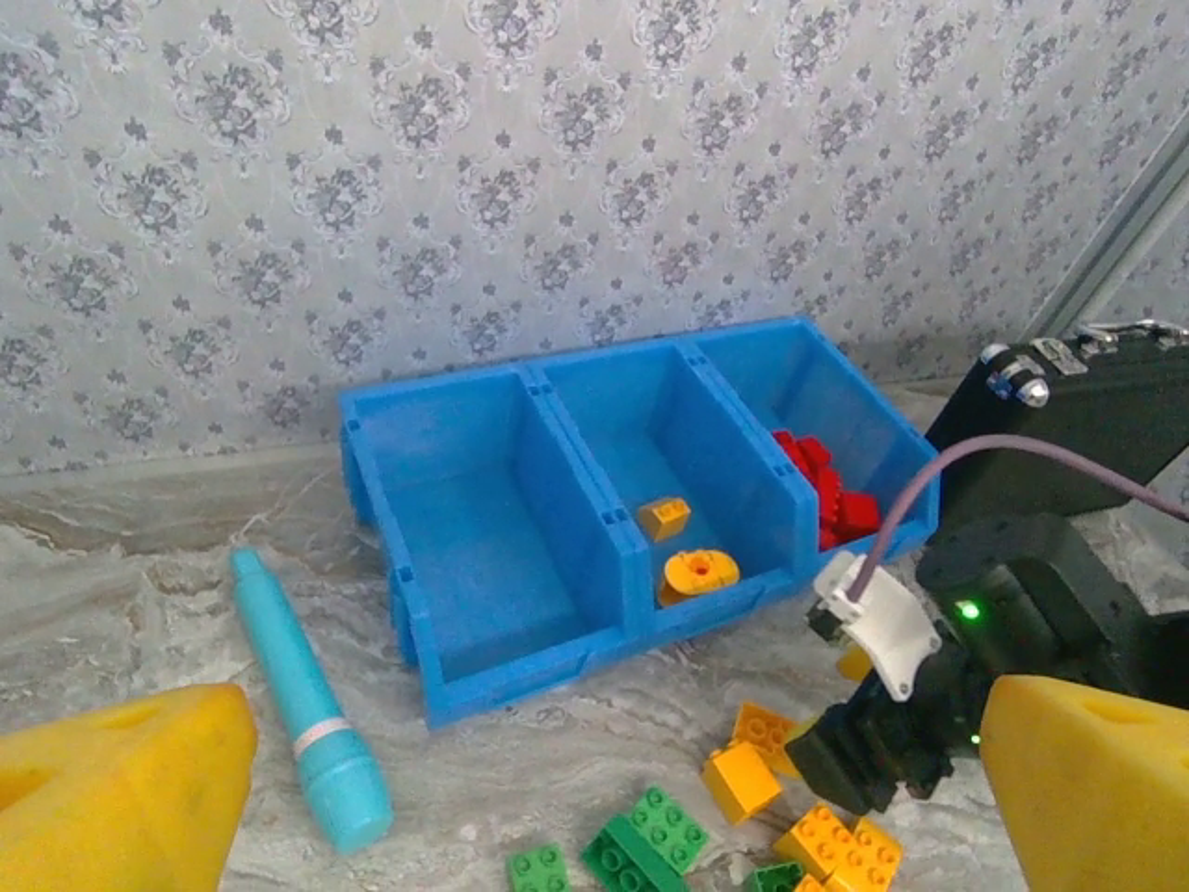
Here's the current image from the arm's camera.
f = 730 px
Let me know whether the blue tray @ <502, 478> exceeds 440 millimeters in width.
A. No
B. Yes
A
how wide is the orange lego @ <736, 775>, more than 20 millimeters?
A. No
B. Yes
B
From the camera, how far is the black briefcase @ <1104, 394>?
A. 284 millimeters
B. 569 millimeters
B
From the camera's point of view, which is nearer: the blue tray @ <502, 478> or the teal tube @ <344, 788>?
A. the teal tube
B. the blue tray
A
